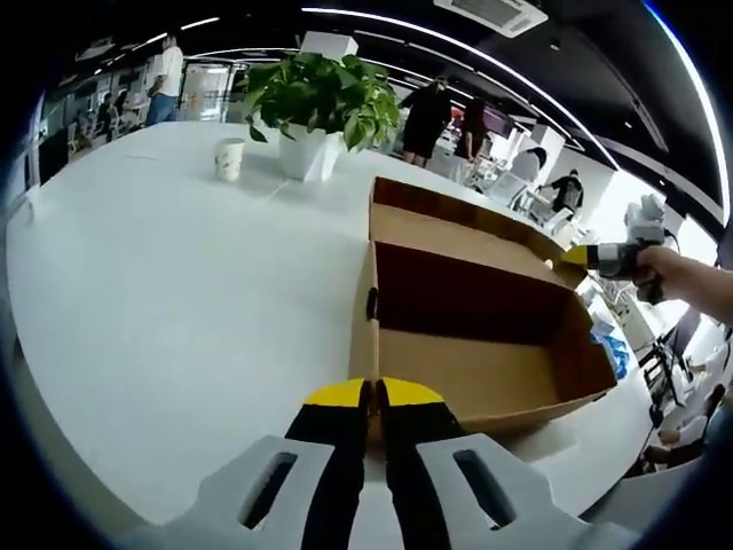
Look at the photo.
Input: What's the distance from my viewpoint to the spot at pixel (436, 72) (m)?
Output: Approximately 4.539 m
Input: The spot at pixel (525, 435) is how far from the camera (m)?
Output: Approximately 0.184 m
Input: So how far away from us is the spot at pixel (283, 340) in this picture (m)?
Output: Approximately 0.214 m
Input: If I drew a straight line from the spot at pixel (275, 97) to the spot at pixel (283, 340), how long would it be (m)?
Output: Approximately 0.434 m
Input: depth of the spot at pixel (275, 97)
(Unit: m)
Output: Approximately 0.345 m
